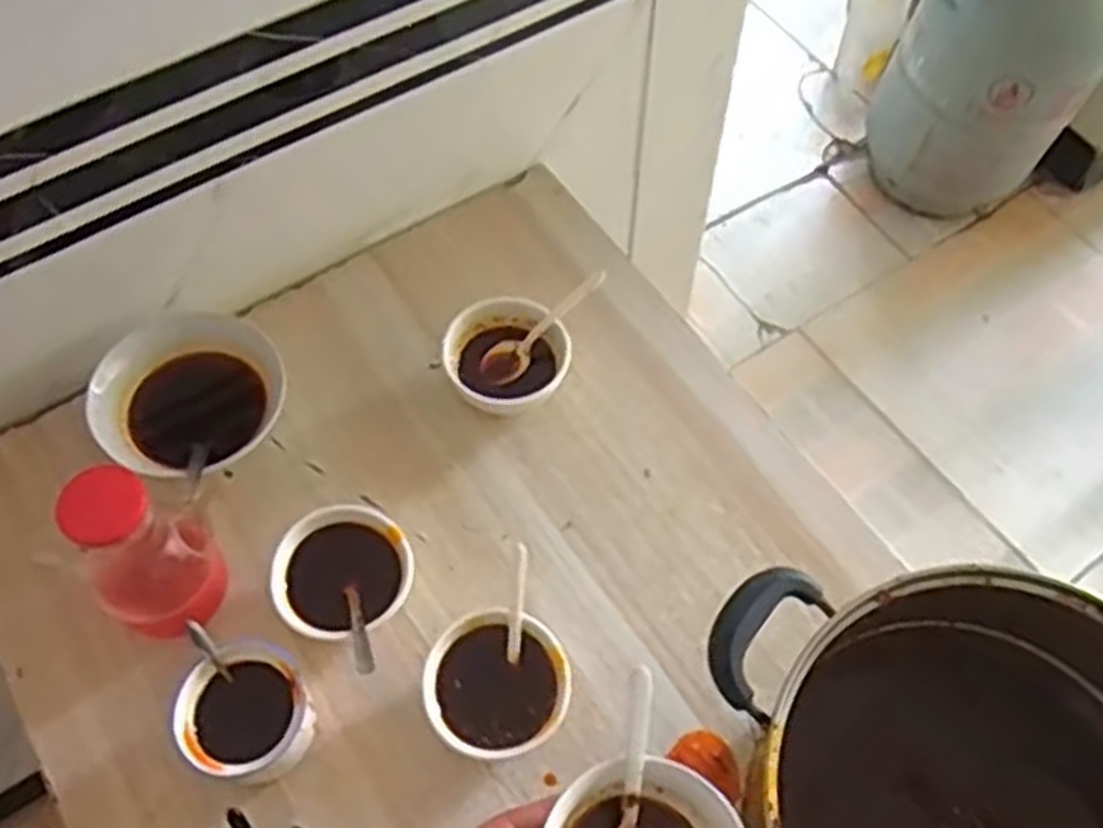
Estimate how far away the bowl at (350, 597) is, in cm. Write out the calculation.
Edges: (370, 506), (309, 639)
Actual size parallel to the image plane ≈ 10.6 cm
Apparent size = √((370 − 309)² + (639 − 506)²) = 146 px
Focal length ≈ 990 px
Distance = focal length × actual size / apparent size = 990 × 10.6 / 146 = 71.9 cm
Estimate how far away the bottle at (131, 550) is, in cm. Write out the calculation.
Edges: (89, 467), (180, 636)
Actual size parallel to the image plane ≈ 13.0 cm
Apparent size = √((180 − 89)² + (636 − 467)²) = 192 px
Distance = focal length × actual size / apparent size = 990 × 13.0 / 192 = 67.0 cm
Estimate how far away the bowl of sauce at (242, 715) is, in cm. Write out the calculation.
Edges: (170, 715), (316, 715)
Actual size parallel to the image plane ≈ 9.9 cm
Apparent size = 316 − 170 = 146 px
Distance = focal length × actual size / apparent size = 990 × 9.9 / 146 = 67.1 cm
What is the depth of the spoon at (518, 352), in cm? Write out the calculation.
Edges: (479, 371), (606, 277)
Actual size parallel to the image plane ≈ 12.9 cm
Apparent size = √((606 − 479)² + (371 − 277)²) = 158 px
Distance = focal length × actual size / apparent size = 990 × 12.9 / 158 = 80.8 cm
